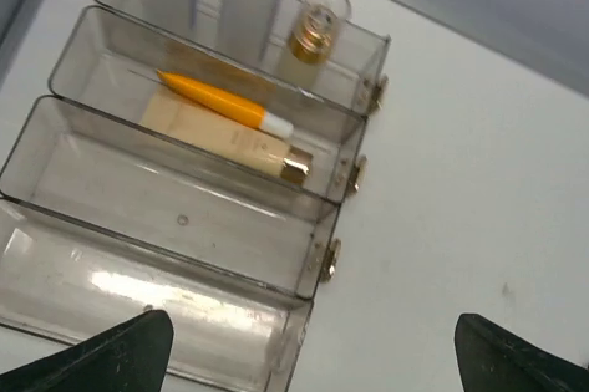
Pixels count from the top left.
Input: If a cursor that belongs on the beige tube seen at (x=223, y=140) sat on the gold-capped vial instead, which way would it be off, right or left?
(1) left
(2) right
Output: 2
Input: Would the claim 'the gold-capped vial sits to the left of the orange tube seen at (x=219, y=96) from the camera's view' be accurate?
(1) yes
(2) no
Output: 2
